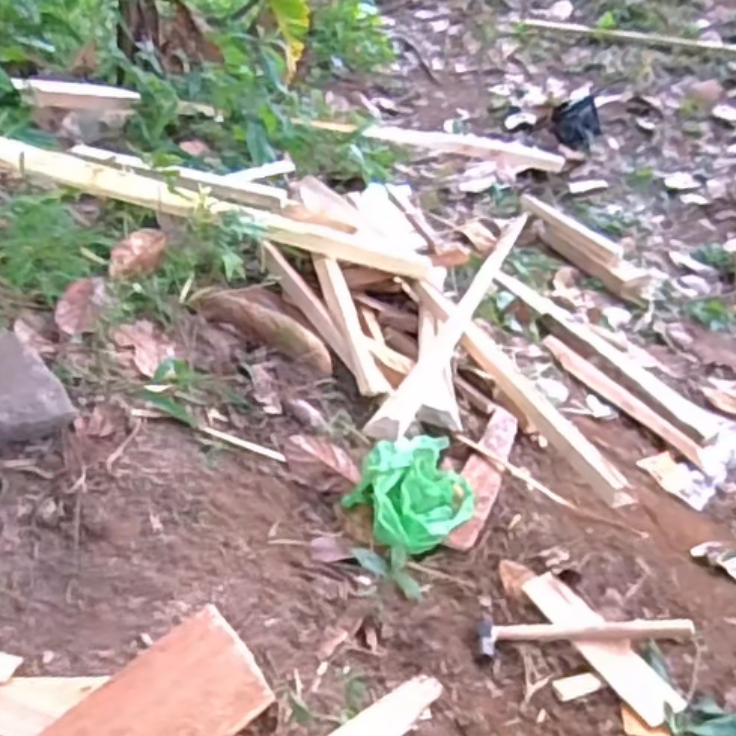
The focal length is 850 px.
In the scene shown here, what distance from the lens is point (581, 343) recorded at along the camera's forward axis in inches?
61.50

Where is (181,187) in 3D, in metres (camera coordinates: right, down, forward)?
(-0.260, -0.252, 1.181)

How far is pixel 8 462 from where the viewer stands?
915 mm

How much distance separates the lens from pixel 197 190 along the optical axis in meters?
1.190

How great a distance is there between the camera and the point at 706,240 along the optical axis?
1987mm

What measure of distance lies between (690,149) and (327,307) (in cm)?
141.8

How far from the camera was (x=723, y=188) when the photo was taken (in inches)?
84.20

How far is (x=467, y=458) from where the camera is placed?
119.1cm

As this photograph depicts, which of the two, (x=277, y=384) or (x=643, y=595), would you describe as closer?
(x=643, y=595)

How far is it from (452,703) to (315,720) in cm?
16.3

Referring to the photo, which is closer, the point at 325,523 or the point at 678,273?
the point at 325,523

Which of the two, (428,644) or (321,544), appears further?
(321,544)

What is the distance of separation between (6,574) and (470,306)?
77.9 centimetres

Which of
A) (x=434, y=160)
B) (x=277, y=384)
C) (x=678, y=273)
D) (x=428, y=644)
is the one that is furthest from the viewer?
(x=434, y=160)

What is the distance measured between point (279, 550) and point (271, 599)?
0.305 ft

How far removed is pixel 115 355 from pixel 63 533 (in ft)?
0.841

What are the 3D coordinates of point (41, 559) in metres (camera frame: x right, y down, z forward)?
(-0.319, 0.186, 0.857)

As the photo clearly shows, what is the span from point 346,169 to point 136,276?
0.916 metres

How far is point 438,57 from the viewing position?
8.916ft

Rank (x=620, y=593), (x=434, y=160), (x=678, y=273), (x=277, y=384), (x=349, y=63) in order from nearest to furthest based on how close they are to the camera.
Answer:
(x=620, y=593) → (x=277, y=384) → (x=678, y=273) → (x=434, y=160) → (x=349, y=63)

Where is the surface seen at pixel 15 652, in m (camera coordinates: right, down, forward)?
(-0.316, 0.254, 0.792)

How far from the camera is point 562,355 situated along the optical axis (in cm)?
152.4

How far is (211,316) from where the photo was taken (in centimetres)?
118.5
